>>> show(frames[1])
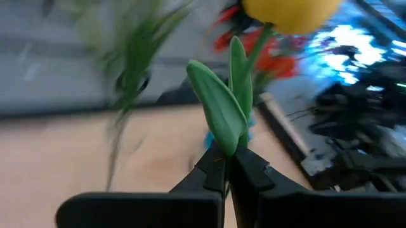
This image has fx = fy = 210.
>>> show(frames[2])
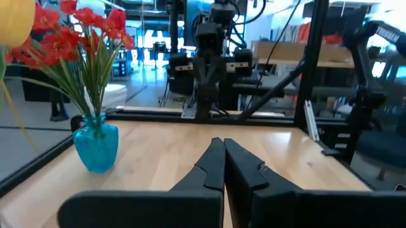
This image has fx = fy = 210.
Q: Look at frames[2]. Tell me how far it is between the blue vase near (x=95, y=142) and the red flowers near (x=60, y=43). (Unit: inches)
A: Somewhere around 7.9 inches.
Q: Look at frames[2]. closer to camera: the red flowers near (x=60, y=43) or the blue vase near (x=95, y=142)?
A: Should be the red flowers.
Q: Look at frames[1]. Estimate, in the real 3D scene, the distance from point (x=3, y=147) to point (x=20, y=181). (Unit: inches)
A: Roughly 2.2 inches in a straight line.
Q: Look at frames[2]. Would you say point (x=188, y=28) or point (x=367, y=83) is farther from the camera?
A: That would be point (x=188, y=28).
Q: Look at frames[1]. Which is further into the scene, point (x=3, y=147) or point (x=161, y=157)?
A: Point (x=161, y=157), by depth.
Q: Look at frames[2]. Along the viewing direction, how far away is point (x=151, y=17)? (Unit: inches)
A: The depth is 183.7 inches.
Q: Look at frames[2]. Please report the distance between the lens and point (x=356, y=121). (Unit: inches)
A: The camera is 30.2 inches from point (x=356, y=121).
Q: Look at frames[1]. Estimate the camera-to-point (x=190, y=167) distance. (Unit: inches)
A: 17.2 inches, roughly.
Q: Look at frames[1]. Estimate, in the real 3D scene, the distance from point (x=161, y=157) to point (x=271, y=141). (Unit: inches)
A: Just about 16.1 inches.
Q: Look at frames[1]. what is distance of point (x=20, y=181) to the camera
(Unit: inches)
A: Somewhere near 10.6 inches.
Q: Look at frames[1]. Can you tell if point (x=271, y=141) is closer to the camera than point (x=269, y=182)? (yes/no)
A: no
